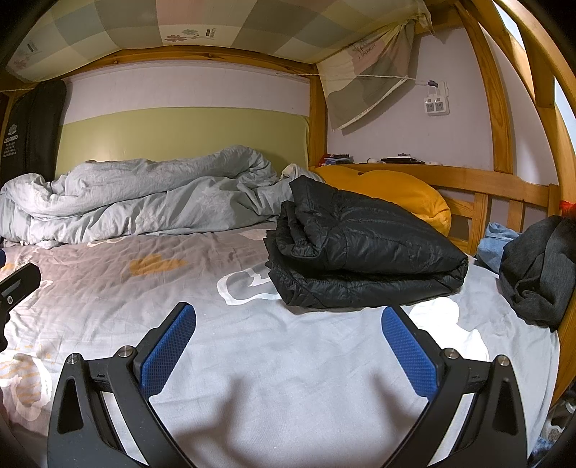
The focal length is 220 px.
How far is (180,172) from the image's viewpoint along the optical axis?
68.2 centimetres

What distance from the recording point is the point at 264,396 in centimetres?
13.6

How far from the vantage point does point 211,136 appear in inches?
38.09

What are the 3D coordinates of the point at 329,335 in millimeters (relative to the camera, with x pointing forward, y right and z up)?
(208, 44, -96)

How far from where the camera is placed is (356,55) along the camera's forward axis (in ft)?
2.402

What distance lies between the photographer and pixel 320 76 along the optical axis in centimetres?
99.5

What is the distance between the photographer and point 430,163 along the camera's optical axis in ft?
2.036

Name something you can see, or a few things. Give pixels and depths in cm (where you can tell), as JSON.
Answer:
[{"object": "black puffer jacket", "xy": [364, 255], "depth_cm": 23.2}, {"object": "wooden bed rail", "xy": [478, 190]}, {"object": "yellow pillow", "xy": [392, 194], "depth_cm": 52.0}, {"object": "dark grey garment", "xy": [536, 266]}]

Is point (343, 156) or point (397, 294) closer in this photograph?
point (397, 294)

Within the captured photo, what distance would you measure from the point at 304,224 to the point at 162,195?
1.861ft

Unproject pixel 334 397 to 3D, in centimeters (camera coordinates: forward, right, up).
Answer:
(13.3, 3.6, -11.7)

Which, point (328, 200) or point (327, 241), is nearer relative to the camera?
point (327, 241)

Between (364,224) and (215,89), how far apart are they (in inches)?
43.25

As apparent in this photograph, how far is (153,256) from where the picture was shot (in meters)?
0.443

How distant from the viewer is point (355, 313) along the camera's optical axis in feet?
0.793

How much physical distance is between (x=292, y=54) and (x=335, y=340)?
128.0 cm

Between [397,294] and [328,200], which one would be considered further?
[328,200]

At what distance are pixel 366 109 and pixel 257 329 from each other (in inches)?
37.13
